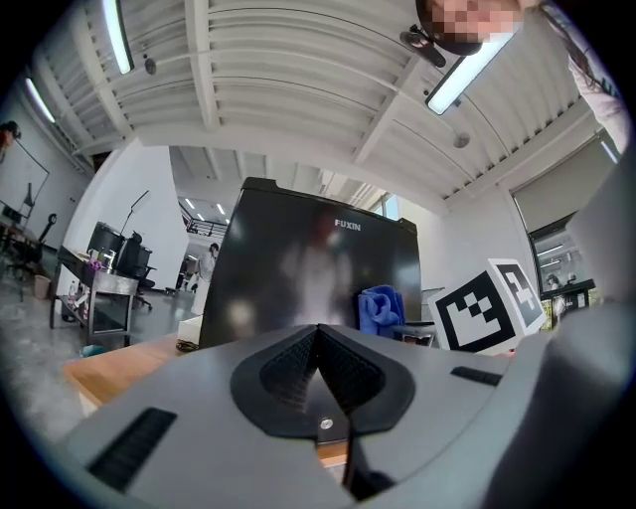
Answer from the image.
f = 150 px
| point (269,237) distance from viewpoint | 0.24m |
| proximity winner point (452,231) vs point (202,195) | point (452,231) |
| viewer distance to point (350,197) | 5.93m |
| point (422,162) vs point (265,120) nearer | point (265,120) |
